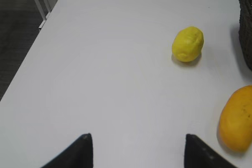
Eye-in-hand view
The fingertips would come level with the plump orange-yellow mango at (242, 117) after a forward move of twenty centimetres.
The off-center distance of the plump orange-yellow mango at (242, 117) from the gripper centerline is seventeen centimetres right.
